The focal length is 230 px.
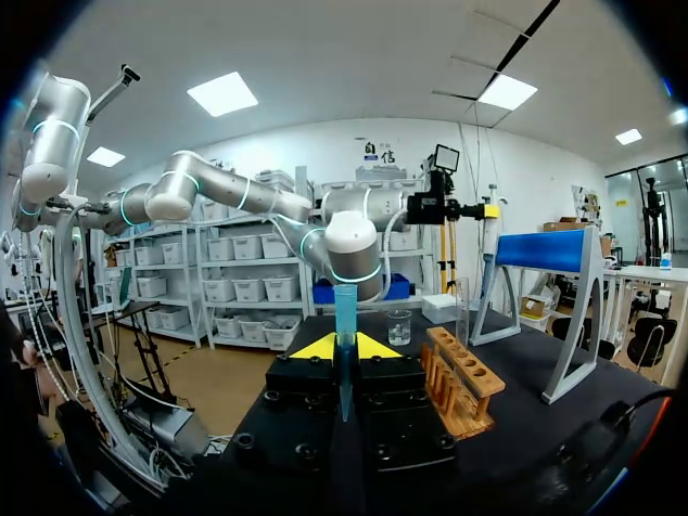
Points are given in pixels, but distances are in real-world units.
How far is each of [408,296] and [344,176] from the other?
1522mm

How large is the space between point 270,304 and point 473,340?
188.4 centimetres

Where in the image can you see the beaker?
(399,327)

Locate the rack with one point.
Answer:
(462, 378)

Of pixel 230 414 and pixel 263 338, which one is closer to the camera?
pixel 230 414

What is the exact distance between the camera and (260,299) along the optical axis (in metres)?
2.121

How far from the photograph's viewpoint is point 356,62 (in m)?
1.498

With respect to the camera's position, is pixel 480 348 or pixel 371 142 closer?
pixel 480 348

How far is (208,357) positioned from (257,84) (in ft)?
9.130

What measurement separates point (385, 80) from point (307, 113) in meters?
1.020

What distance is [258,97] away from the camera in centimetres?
185.9

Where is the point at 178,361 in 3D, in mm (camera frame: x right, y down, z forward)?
(-1674, 1059, 1687)

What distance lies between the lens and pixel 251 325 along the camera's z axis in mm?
2052

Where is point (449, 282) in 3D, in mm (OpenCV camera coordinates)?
(1019, 240, 2036)

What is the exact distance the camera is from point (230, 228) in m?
2.507

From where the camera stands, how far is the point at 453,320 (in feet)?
2.196

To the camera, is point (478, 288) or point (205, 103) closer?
point (205, 103)

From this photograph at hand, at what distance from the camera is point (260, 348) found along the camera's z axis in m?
2.194

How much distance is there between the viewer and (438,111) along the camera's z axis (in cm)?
223.4
